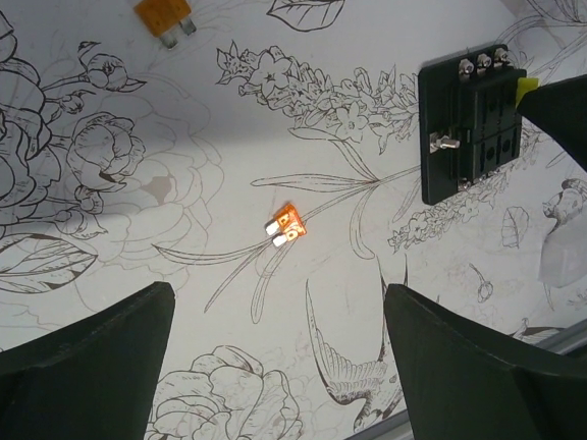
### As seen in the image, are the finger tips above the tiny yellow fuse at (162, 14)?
No

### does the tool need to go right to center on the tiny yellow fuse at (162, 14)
No

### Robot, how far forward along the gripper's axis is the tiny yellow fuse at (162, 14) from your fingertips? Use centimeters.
About 8.4cm

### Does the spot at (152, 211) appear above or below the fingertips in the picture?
Above

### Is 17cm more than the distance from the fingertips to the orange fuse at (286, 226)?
Yes

